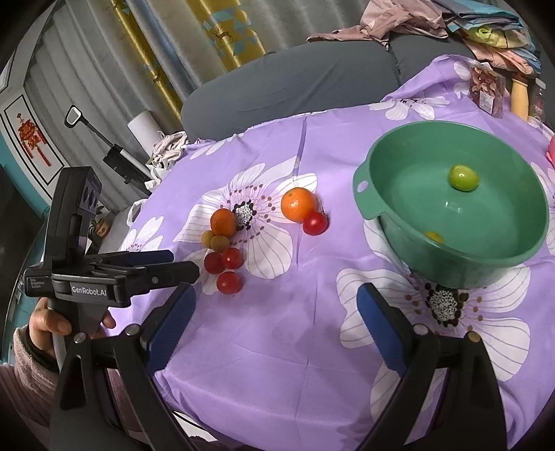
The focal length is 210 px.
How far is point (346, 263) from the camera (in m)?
0.19
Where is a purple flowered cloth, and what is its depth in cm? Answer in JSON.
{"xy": [278, 365], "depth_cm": 15.5}
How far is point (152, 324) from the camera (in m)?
0.07
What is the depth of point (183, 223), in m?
0.39
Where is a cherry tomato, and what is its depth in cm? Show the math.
Position in the image: (228, 282)
Endpoints: (222, 273), (234, 293)
Apparent size = √((234 − 222)² + (293 − 273)²) = 23 px
Real size ≈ 2.7 cm
Depth = focal length × real size ÷ apparent size = 210 × 2.7 ÷ 23 = 24.7 cm
